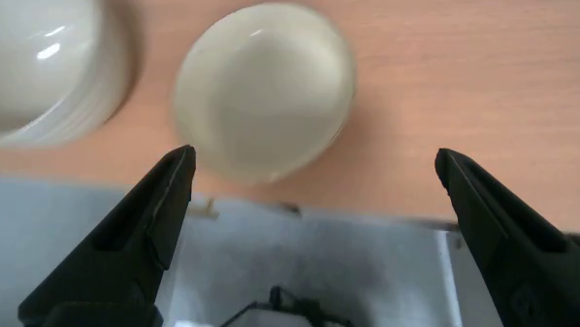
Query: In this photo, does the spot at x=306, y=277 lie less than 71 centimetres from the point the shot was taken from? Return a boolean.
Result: false
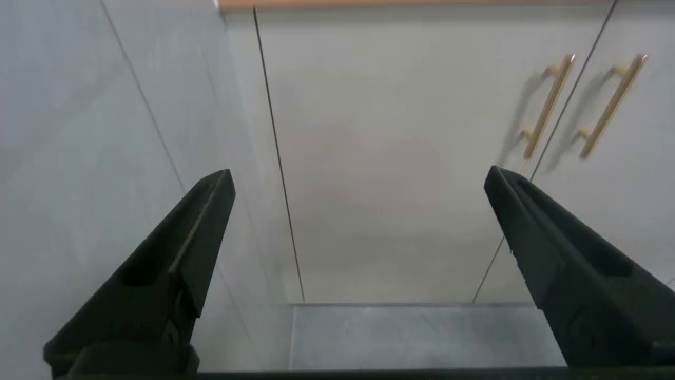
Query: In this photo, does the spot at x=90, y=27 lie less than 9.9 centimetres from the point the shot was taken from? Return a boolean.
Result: false
